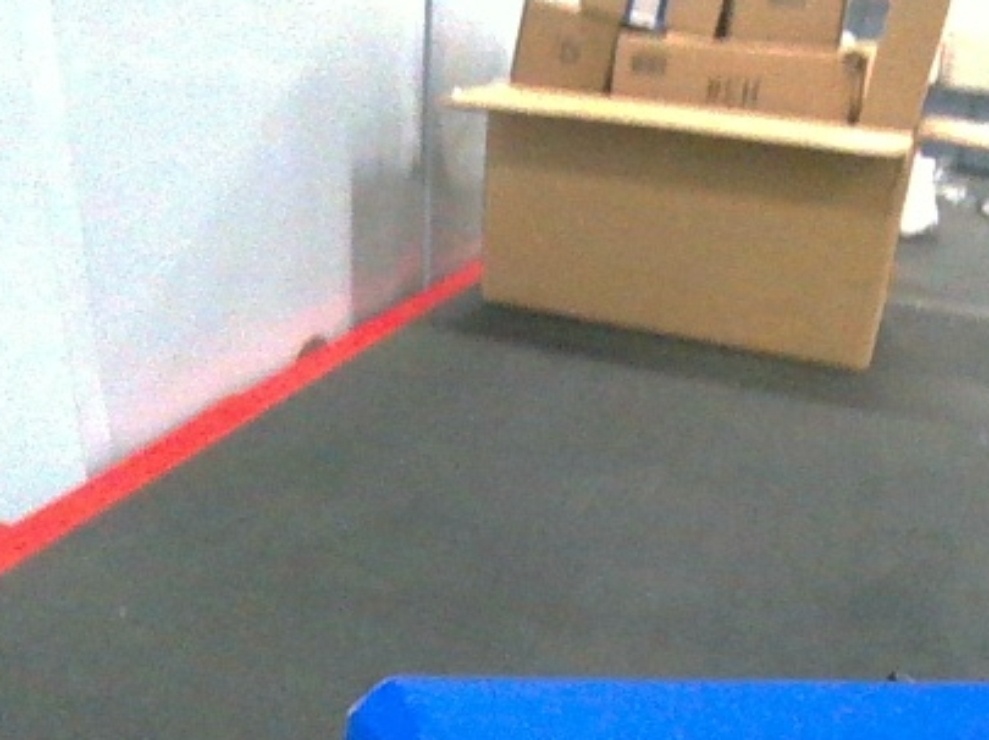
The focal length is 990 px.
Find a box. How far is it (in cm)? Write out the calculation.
Position in the image: (562, 45)
Edges: (517, 38), (613, 57)
Apparent size = sqrt((613 - 517)^2 + (57 - 38)^2) = 98 px
Real size ≈ 11.3 cm
Distance = focal length * real size / apparent size = 990 * 11.3 / 98 = 114.2 cm
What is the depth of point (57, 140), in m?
0.656
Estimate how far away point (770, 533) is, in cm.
73.9
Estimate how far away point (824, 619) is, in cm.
63.9
